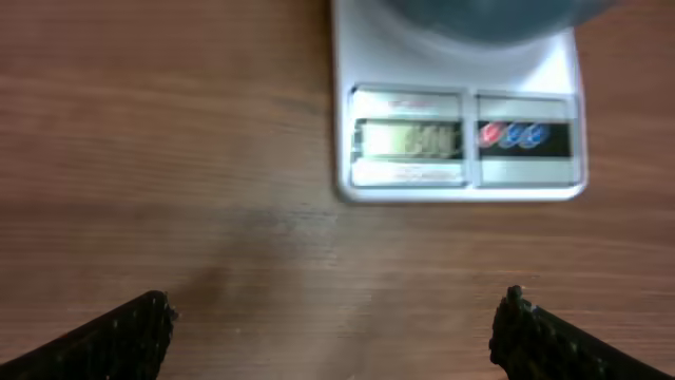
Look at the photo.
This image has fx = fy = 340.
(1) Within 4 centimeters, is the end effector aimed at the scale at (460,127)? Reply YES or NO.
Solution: NO.
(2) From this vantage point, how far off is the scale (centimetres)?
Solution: 19.6 centimeters.
